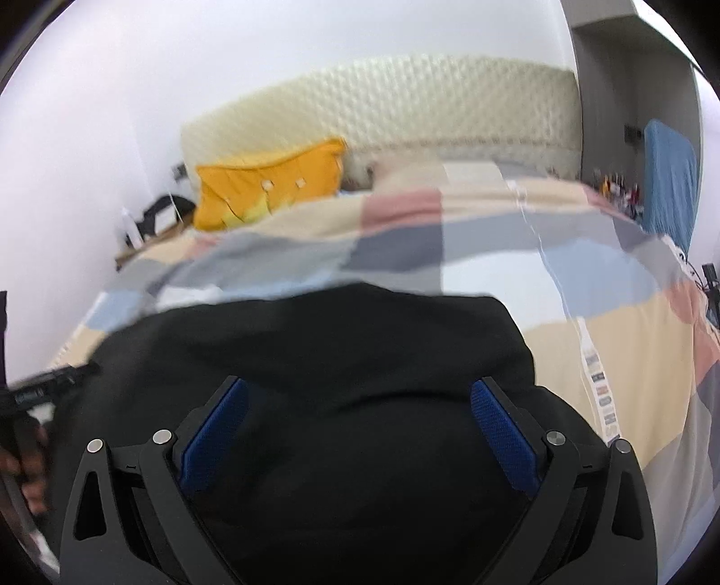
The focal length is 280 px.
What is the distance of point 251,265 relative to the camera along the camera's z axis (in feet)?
1.85

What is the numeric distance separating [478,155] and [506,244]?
1.981 feet

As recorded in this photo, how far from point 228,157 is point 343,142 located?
1.689 ft

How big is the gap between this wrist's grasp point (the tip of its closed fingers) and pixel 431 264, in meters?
0.36

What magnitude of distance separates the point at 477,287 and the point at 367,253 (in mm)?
224

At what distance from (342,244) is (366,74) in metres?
0.71

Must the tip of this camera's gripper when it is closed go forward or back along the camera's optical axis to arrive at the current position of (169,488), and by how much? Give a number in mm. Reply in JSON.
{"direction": "back", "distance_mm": 87}

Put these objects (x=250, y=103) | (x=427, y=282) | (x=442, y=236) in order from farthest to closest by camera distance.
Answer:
(x=250, y=103) → (x=442, y=236) → (x=427, y=282)

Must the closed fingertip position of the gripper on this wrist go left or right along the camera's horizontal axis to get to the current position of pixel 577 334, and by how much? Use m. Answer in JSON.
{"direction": "right", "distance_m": 0.286}

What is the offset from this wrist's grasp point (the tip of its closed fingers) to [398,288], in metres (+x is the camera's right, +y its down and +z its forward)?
(0.062, -0.055, 0.291)

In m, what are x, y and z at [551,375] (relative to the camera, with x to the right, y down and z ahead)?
(0.216, 0.084, 0.245)

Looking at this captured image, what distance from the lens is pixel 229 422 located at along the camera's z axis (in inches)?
3.50

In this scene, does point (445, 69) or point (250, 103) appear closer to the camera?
point (445, 69)

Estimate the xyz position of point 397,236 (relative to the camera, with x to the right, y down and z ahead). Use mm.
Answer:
(80, -129, 544)

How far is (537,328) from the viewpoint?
29.9 cm

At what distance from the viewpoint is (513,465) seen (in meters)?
0.07

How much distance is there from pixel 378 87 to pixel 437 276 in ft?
2.61

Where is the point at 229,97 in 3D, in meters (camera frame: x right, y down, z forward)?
(-0.572, -0.910, 0.892)

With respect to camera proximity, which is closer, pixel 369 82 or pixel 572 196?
pixel 572 196

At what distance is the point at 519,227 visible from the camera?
0.47 metres

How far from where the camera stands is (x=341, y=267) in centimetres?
50.1

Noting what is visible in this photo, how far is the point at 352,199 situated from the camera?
628mm

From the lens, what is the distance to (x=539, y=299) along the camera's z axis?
13.07 inches

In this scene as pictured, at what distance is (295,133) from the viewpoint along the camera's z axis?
0.90 m

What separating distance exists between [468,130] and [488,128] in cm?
7.9

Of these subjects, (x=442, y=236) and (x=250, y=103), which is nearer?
(x=442, y=236)

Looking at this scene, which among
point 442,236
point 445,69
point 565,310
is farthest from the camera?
point 445,69
